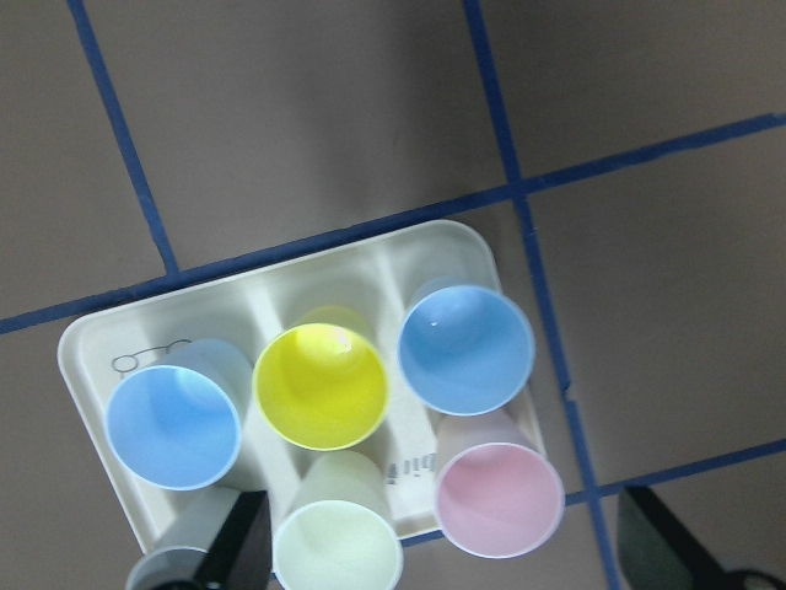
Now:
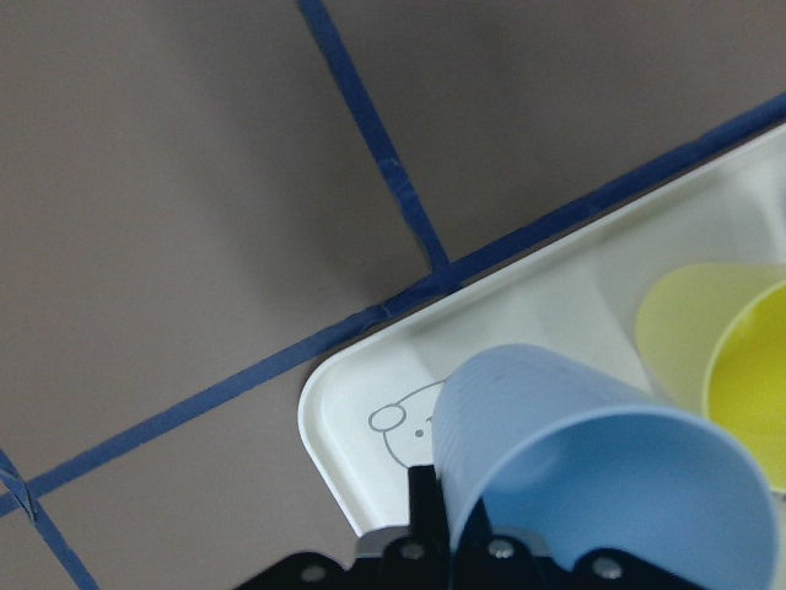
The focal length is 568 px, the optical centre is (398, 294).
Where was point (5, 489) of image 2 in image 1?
out of view
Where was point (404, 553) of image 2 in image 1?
on the gripper
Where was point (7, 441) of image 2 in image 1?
out of view
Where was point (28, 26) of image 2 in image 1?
out of view
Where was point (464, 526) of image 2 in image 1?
on the gripper
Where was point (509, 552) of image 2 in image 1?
on the gripper
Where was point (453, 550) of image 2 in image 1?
on the gripper
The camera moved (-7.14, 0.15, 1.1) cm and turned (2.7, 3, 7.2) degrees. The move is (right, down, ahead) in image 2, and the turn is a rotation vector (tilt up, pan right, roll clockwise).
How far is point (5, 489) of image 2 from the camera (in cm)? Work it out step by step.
Same point in image 1: out of view, so can't triangulate
Depth by eye ≈ 28.8 cm
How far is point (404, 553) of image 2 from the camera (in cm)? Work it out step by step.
Same point in image 1: it moves with the camera, so can't triangulate
Depth by eye ≈ 11.2 cm
